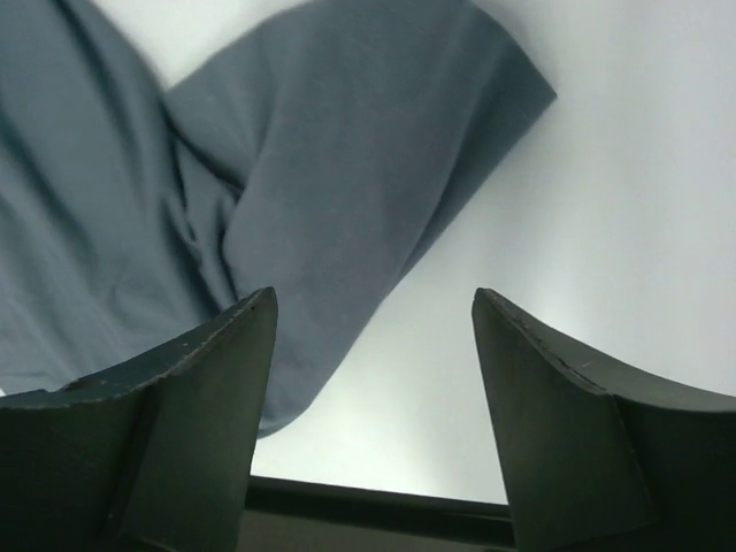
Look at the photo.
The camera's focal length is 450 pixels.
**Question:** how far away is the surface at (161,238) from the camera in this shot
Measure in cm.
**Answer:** 28.8 cm.

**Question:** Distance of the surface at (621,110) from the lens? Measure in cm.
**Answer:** 18.1 cm.

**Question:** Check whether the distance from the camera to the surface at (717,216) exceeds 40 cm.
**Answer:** No.

